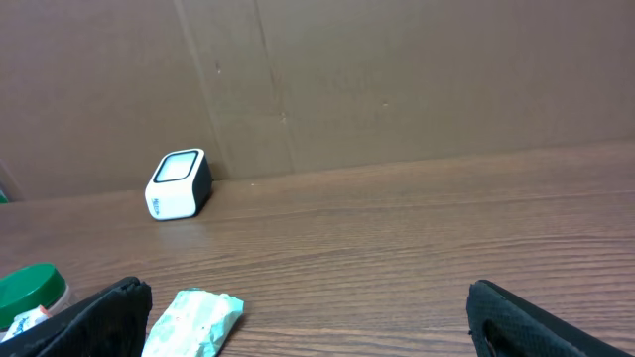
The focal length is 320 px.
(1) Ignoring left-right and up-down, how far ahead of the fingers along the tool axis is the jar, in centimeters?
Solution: 16.1
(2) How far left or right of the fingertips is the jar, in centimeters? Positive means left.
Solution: 27.1
